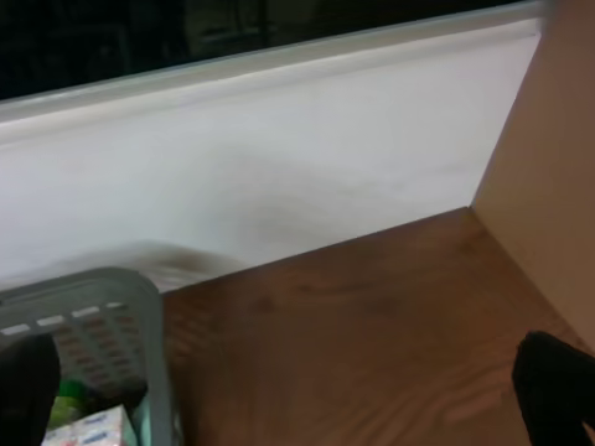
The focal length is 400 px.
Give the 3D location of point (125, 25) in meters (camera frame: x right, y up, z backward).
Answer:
(-0.507, 0.584, -1.173)

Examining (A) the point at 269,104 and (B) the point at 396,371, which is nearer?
(A) the point at 269,104

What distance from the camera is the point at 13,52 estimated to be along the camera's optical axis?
1124 mm

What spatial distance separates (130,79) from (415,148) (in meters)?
0.437

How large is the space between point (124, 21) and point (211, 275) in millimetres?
884

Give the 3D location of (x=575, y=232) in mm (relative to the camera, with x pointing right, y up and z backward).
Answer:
(417, -14, -602)

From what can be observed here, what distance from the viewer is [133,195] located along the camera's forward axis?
0.551 meters

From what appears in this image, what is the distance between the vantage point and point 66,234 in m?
0.564

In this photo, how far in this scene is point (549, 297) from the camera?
0.681 metres

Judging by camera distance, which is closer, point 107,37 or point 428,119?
point 428,119

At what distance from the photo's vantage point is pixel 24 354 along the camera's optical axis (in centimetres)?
8.0

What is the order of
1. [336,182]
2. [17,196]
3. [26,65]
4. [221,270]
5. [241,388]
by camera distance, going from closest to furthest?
[17,196] → [241,388] → [336,182] → [221,270] → [26,65]

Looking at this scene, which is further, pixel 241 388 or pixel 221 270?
pixel 221 270

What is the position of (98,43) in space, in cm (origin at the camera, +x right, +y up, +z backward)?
(-59.0, 53.1, -117.6)

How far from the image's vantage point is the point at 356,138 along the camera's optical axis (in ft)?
1.987

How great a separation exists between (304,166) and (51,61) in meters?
0.996

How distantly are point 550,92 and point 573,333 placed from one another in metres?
0.381

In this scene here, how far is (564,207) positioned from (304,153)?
15.94 inches

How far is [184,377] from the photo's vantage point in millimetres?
625

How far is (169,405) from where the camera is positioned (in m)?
0.331

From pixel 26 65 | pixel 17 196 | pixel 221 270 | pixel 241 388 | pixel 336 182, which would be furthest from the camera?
pixel 26 65

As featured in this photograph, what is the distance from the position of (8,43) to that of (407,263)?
1.222 meters

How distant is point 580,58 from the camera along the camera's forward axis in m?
0.529
